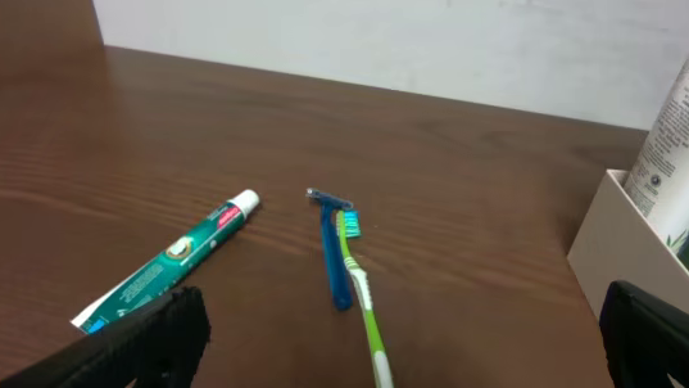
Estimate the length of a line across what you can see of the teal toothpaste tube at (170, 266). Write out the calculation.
Real size ~ 2.4 cm
Opposite edges: (160, 253), (180, 279)
Size in pixels = sqrt((180 - 160)**2 + (279 - 253)**2) = 33 px
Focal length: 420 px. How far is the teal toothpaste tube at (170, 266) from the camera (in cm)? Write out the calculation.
Depth = focal length * real size / size in pixels = 420 * 2.4 / 33 = 30.5 cm
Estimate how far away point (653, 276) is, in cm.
23.7
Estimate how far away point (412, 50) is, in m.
0.588
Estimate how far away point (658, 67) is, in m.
0.547
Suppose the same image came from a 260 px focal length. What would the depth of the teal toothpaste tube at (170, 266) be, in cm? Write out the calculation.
Depth = focal length * real size / size in pixels = 260 * 2.4 / 33 = 18.9 cm
